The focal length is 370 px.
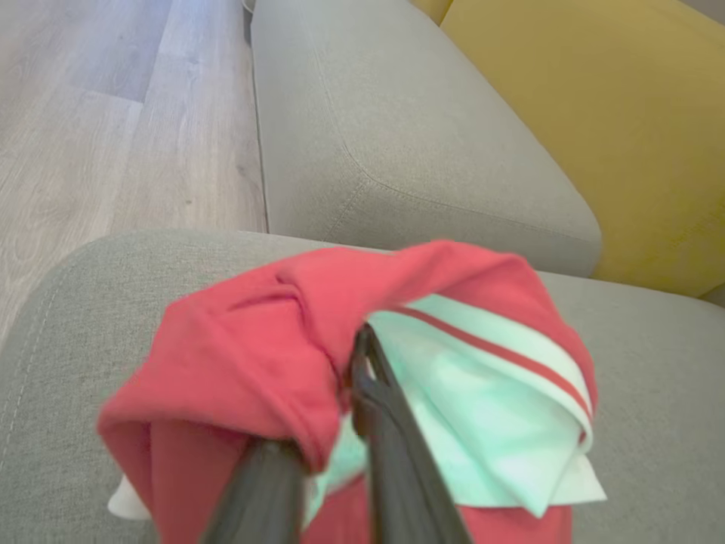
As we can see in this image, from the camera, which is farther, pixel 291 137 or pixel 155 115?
pixel 155 115

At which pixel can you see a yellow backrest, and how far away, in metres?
(644, 136), 0.717 metres

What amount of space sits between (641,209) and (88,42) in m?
1.41

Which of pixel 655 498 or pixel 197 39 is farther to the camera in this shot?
pixel 197 39

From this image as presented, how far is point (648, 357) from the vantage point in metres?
0.46

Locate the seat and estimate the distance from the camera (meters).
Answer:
(681, 393), 0.433 meters

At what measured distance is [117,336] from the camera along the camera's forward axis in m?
0.22

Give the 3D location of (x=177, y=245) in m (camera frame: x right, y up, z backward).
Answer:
(-0.146, 0.021, -0.290)

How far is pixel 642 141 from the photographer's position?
28.23 inches

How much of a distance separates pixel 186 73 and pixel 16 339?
1.16m

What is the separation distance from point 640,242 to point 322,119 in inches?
23.28

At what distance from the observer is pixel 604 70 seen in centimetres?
80.1

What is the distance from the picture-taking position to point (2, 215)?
584mm

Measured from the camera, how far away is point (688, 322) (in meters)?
0.58

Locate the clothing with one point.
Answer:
(257, 356)

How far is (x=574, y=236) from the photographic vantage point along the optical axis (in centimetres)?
68.2

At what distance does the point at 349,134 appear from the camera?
1.744 feet

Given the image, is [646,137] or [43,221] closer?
[43,221]

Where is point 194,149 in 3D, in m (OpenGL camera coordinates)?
(-0.413, 0.301, -0.903)

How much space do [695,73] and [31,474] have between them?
0.99 meters
